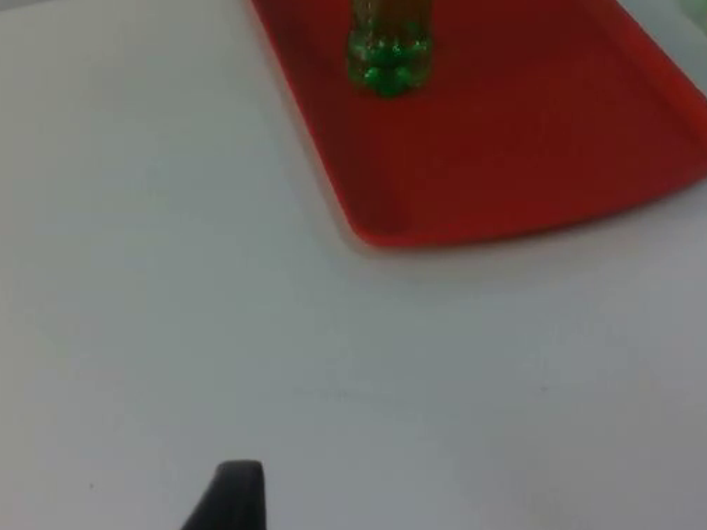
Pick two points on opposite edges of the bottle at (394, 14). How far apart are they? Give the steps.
True size ≈ 5.1 cm
Edges: (352, 14), (429, 14)
Apparent size = 429 - 352 = 77 px
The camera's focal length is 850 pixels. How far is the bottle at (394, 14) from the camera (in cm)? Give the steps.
Distance from the camera = focal length × true size / apparent size = 850 × 5.1 / 77 = 56.3 cm
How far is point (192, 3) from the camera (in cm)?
70.1
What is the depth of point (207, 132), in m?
0.598
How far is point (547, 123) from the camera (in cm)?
57.9
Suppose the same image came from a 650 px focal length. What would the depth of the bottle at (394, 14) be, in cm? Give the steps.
Distance from the camera = focal length × true size / apparent size = 650 × 5.1 / 77 = 43.1 cm
